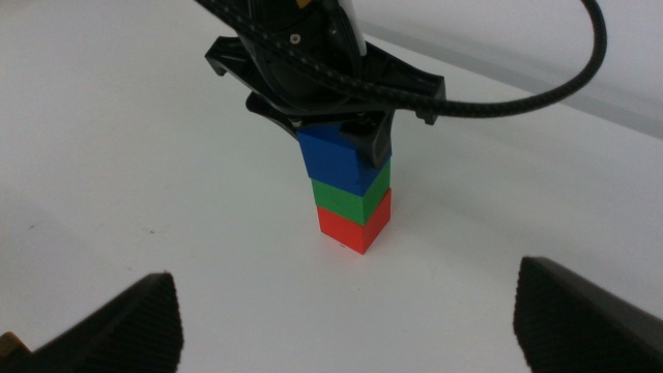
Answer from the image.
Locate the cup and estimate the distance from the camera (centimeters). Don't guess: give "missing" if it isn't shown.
missing

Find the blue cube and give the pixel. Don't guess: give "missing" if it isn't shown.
(335,153)

